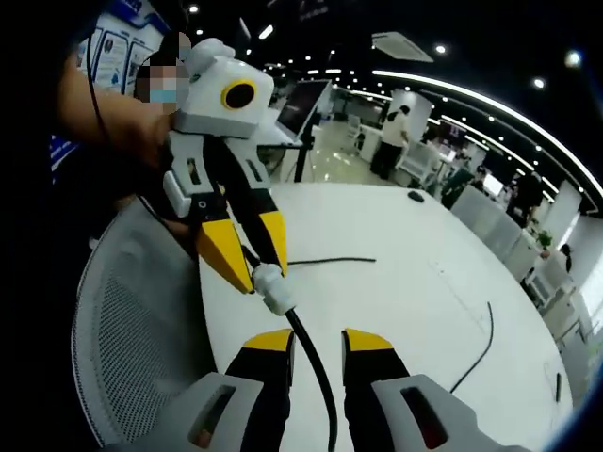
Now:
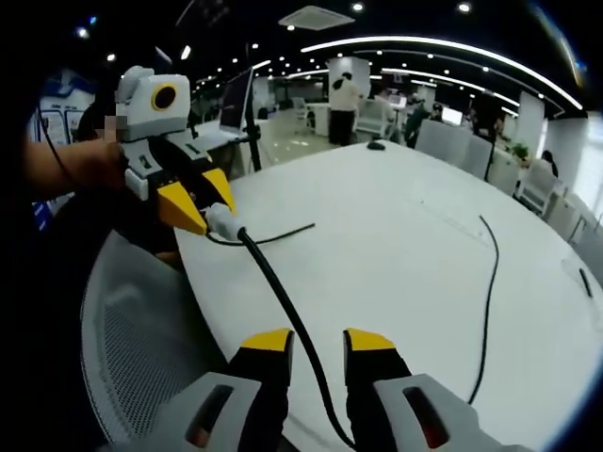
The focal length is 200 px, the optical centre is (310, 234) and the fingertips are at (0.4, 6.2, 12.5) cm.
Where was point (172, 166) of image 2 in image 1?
[225, 184]
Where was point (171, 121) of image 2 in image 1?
[238, 126]
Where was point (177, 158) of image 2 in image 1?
[233, 175]
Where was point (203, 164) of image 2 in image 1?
[262, 197]
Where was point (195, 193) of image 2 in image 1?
[244, 227]
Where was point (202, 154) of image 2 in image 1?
[263, 183]
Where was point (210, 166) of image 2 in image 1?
[270, 204]
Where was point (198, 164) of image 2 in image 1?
[256, 196]
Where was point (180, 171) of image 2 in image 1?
[232, 195]
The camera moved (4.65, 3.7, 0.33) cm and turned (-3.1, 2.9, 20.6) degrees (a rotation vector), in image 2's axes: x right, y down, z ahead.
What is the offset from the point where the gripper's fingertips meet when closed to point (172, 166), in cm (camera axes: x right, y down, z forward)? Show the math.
Same point in image 1: (225, 184)
Lens distortion: too large to triangulate
Depth by eye: about 14.5 cm
Right of the camera: about -12.7 cm
Down from the camera: about -6.3 cm
Offset = (right, down, depth) - fingertips = (-12.7, -6.3, 14.5) - (0.4, 6.2, 12.5) = (-13.1, -12.5, 2.0) cm
Would the fingertips close on that exact spot? no
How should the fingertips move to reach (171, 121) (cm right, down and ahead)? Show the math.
Same point in image 1: (238, 126)
Lens distortion: too large to triangulate
Depth by eye: about 13.4 cm
Right of the camera: about -13.2 cm
Down from the camera: about -10.8 cm
Offset = (right, down, depth) - fingertips = (-13.2, -10.8, 13.4) - (0.4, 6.2, 12.5) = (-13.6, -17.0, 0.9) cm
Would the fingertips close on that exact spot? no
